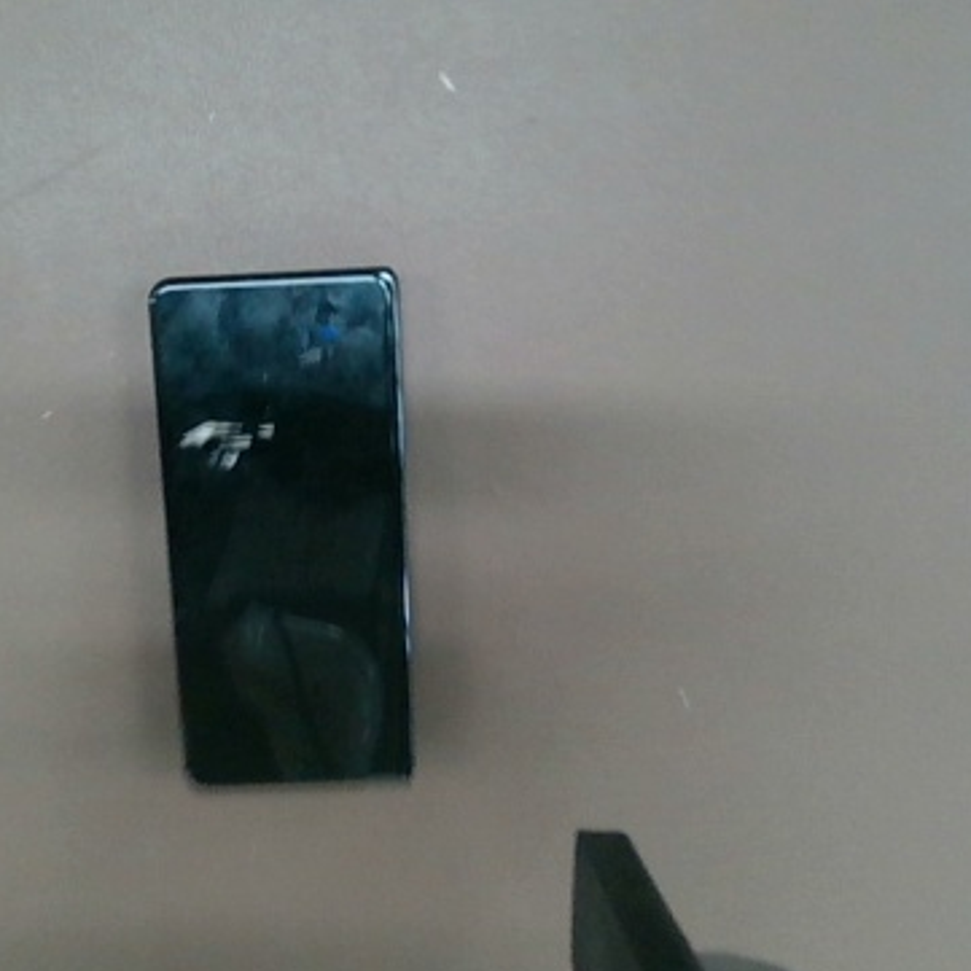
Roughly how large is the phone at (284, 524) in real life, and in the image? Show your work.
Real size: about 15.4 cm
Opposite edges: (272, 276), (297, 784)
Size in the image = sqrt((297 - 272)^2 + (784 - 276)^2) = 509 px
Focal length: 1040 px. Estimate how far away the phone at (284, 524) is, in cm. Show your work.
Distance from the camera = focal length * real size / size in the image = 1040 * 15.4 / 509 = 31.5 cm
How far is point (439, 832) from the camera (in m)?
0.334
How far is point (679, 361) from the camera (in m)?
0.308
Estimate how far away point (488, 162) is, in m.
0.296
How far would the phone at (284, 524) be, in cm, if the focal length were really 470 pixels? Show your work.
Distance from the camera = focal length * real size / size in the image = 470 * 15.4 / 509 = 14.2 cm
